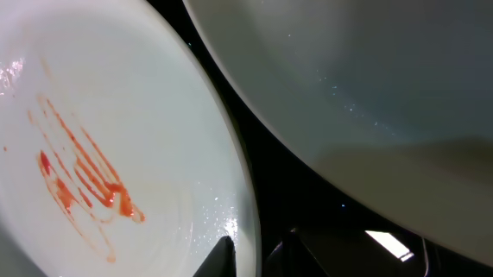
the plate @ x=91, y=146 sideways correction ... 2.7in left
the plate @ x=91, y=146 forward separation from the jaw tips along the tool axis ... 1.5in
Camera frame vertical offset sign from the tool axis for the plate @ x=91, y=146 ... up
